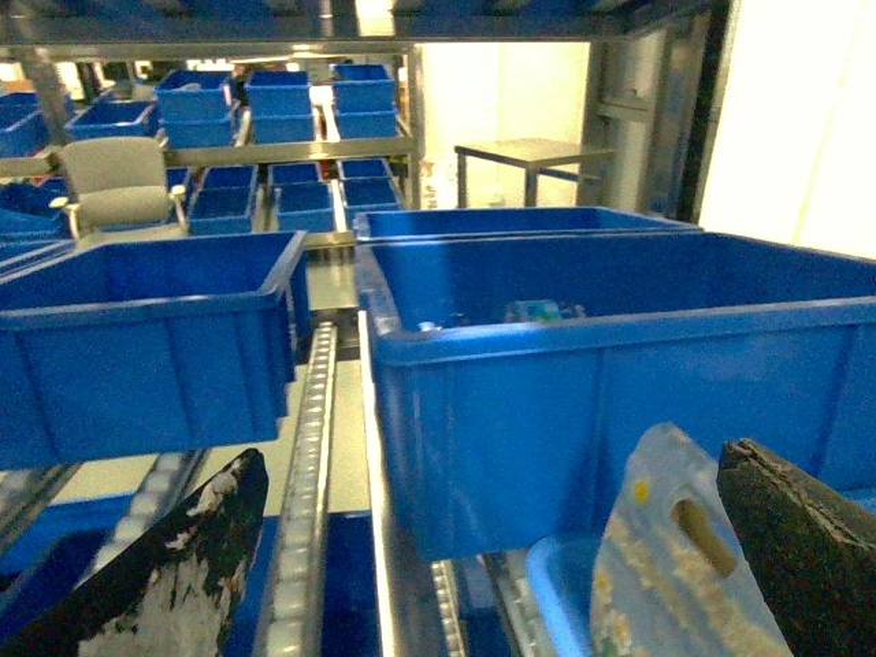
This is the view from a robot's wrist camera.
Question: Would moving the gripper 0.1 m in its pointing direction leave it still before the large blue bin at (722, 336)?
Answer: Yes.

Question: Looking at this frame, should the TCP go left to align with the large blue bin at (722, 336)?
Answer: No.

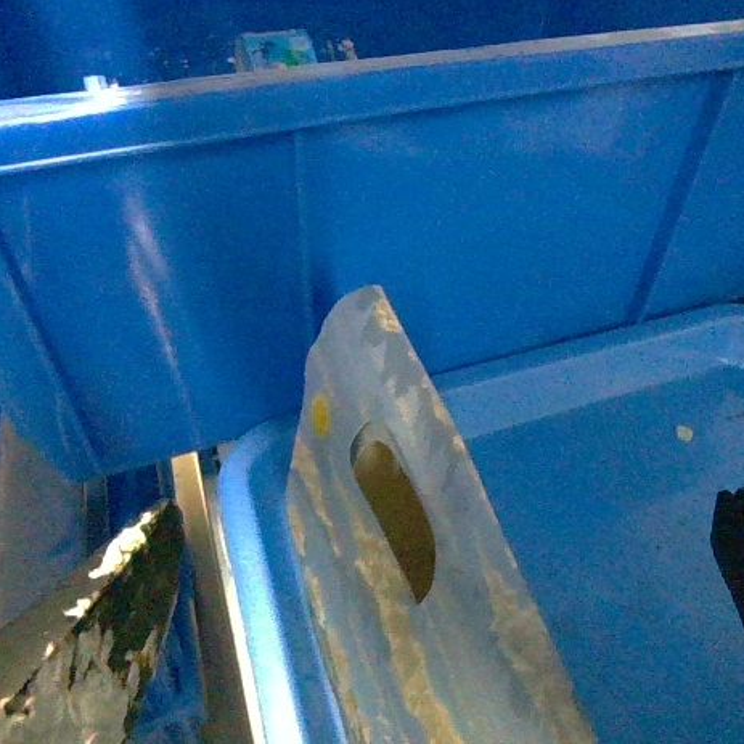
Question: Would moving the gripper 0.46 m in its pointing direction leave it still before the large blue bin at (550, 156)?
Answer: No.

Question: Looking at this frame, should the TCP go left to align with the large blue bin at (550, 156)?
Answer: No.

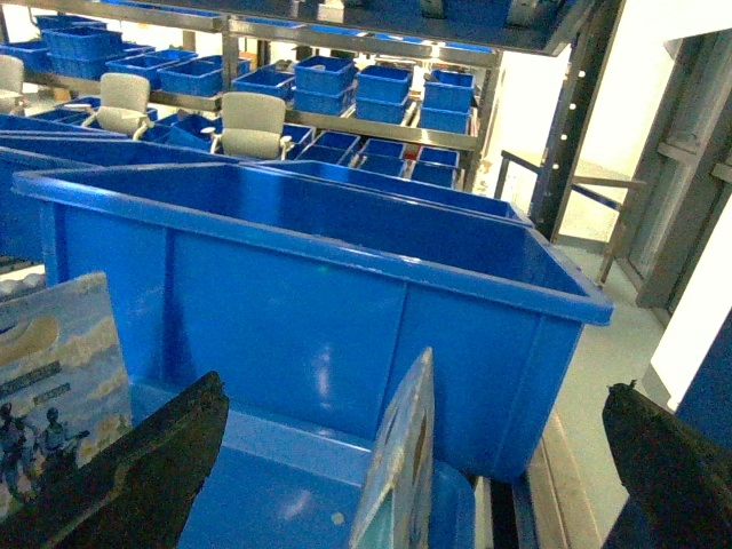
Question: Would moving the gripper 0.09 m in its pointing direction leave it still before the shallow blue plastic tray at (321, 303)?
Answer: Yes.

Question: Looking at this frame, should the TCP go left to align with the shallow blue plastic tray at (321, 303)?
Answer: Yes.

